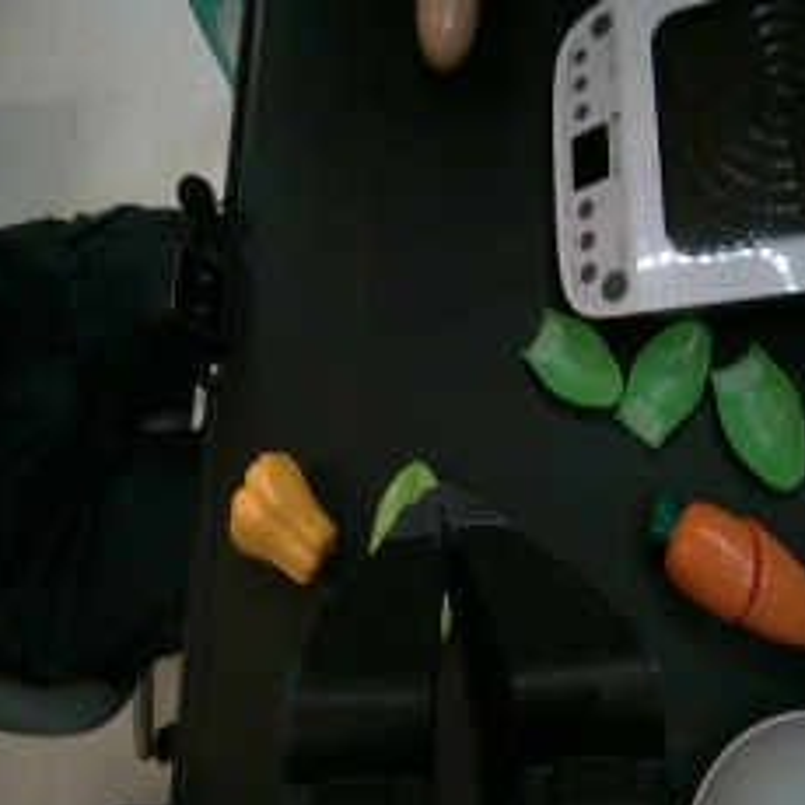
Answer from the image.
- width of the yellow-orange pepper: 6.0 cm
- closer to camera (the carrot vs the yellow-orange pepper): The carrot
